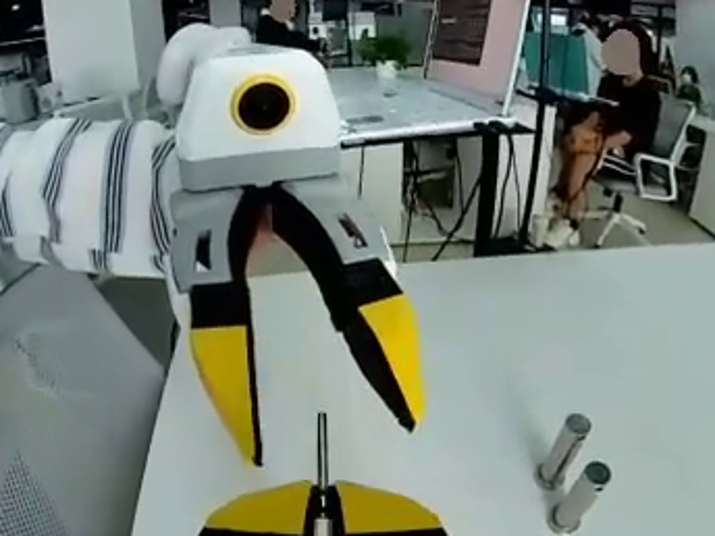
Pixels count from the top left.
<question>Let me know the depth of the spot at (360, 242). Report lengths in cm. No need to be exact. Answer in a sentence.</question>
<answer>The spot at (360, 242) sits about 19 centimeters away.</answer>
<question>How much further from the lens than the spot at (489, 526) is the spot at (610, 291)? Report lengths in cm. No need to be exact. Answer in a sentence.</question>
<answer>It's 26 centimeters deeper.</answer>
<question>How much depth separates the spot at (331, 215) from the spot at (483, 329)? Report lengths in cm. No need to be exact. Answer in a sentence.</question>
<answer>That's about 26 centimeters.</answer>
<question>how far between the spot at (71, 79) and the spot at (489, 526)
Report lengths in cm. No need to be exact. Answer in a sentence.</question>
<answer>The distance is about 476 centimeters.</answer>
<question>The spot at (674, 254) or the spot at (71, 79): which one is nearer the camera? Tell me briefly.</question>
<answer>The spot at (674, 254), I think.</answer>
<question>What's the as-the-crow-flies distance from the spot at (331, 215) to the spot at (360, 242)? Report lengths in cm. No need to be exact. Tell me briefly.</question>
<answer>Straight line: 2 centimeters.</answer>
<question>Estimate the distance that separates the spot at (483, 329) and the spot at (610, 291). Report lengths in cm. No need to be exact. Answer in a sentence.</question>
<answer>They're about 21 centimeters apart.</answer>
